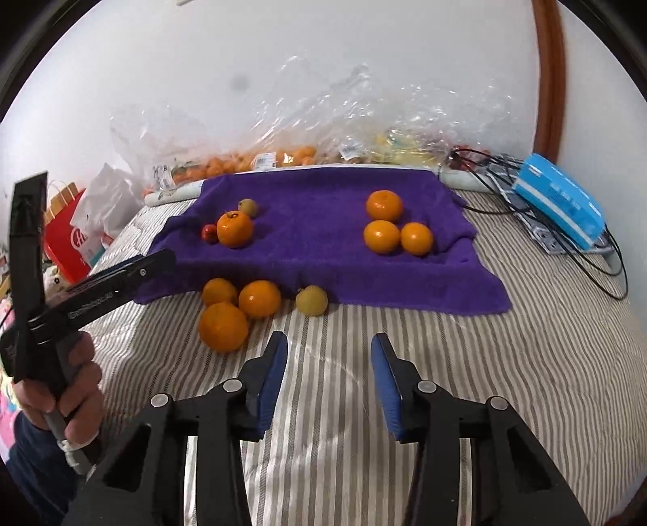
Q1. How far into the scene is the striped bedcover at 525,364, counting from the camera? Measure in millimeters.
A1. 146 mm

Q2. Judging from the image, how far is the purple towel at 315,225 from the striped bedcover at 525,364? Measure in millimeters.
A2. 264 mm

Q3. Estimate the camera's range to the small red fruit at 208,233. Measure in millimeters.
A3. 276 mm

